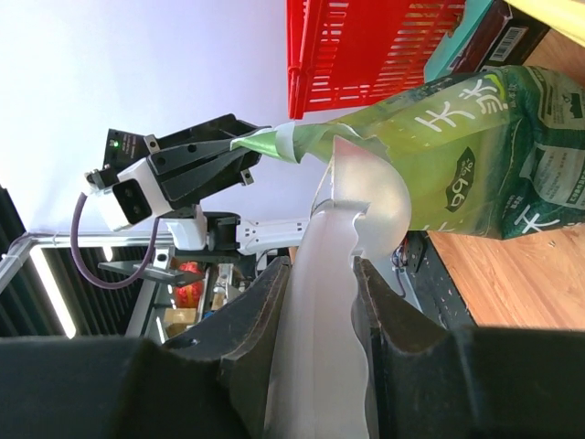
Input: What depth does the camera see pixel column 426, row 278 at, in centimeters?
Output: 67.3 centimeters.
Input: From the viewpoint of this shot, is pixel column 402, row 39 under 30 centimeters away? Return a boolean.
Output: False
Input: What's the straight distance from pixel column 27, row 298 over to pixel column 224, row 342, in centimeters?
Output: 366.9 centimeters.
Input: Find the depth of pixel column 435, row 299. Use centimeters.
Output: 63.9 centimeters.
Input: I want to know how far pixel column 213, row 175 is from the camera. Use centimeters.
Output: 39.5 centimeters.
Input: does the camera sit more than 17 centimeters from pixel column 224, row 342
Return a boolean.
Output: False
